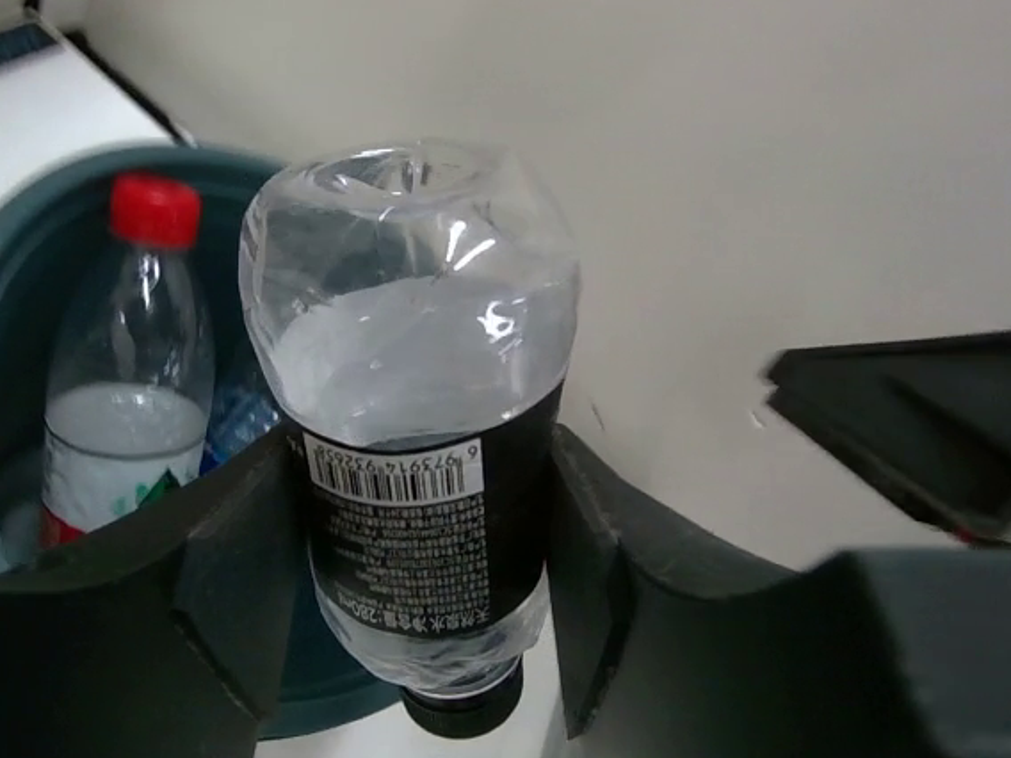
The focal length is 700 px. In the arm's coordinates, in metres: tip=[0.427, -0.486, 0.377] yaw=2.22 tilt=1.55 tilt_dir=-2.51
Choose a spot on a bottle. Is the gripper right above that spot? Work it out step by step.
Bottle: pixel (410, 278)
Where the gripper would land: (424, 435)
Error right in the picture ~ -0.029 m
Error up in the picture ~ 0.000 m
Picture right, in the arm's axes = (cos(yaw), sin(yaw)) = (cos(2.22), sin(2.22)) = (-0.605, 0.797)
Picture up, in the arm's axes = (-sin(yaw), cos(yaw)) = (-0.797, -0.605)
Move = error right * picture right + error up * picture up = -0.029 * (-0.605, 0.797) + 0.000 * (-0.797, -0.605) = (0.018, -0.023) m
Target = tip + move = (0.427, -0.486) + (0.018, -0.023) = (0.445, -0.509) m
Distance to move = sqrt(0.018**2 + (-0.023)**2) = 0.029 m
Lined up (within 0.02 m)? 0.029 >= 0.02, so no
